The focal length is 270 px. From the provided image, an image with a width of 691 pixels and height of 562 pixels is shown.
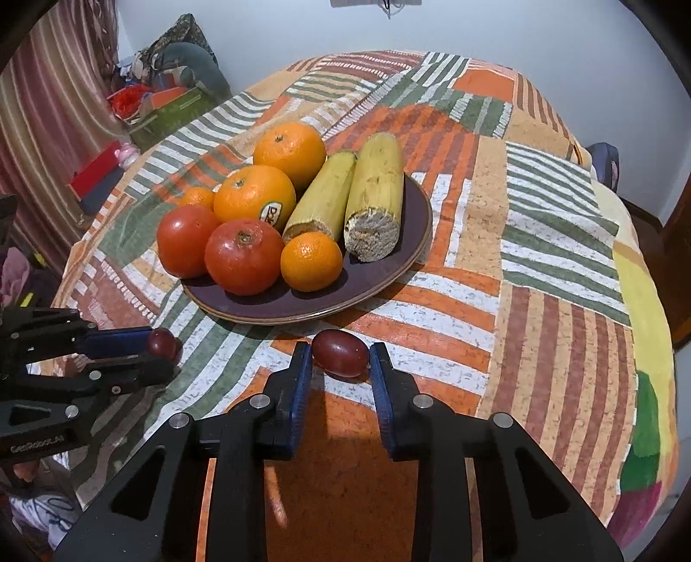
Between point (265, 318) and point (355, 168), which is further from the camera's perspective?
point (355, 168)

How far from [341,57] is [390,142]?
466mm

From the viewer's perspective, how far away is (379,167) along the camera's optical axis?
16.2 centimetres

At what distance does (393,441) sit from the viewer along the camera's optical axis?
0.222 feet

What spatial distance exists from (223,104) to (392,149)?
38.6cm

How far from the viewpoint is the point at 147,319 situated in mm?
169

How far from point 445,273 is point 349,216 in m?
0.067

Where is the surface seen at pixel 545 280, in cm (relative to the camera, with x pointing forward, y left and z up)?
(14.4, -14.4, 0.5)

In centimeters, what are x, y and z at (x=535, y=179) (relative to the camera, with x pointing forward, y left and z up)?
(20.0, -20.0, 10.9)

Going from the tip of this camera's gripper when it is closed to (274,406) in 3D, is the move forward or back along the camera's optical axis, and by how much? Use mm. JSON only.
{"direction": "back", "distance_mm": 53}

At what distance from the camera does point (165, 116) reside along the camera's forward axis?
974mm

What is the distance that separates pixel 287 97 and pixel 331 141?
0.220m

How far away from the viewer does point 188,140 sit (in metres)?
0.338

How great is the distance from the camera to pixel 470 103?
29.7cm

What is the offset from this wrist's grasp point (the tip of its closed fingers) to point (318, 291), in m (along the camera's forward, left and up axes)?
(0.021, 0.012, 0.034)

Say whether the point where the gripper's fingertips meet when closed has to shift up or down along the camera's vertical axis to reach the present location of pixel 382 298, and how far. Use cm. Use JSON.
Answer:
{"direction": "up", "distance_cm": 3.0}

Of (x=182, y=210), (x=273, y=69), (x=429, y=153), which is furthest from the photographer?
(x=273, y=69)

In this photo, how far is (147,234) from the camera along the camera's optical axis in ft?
0.766

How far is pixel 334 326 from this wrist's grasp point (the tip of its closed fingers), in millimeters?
21

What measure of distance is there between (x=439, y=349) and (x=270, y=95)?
0.517 m

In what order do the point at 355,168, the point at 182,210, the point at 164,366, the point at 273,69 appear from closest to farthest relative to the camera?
the point at 164,366 → the point at 182,210 → the point at 355,168 → the point at 273,69

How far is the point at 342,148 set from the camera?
270 mm

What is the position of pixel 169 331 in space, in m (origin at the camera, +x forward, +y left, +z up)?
(0.139, 0.103, -0.027)

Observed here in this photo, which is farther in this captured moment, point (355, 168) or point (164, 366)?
point (355, 168)

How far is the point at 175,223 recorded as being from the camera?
0.142 metres

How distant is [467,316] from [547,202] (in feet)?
0.516
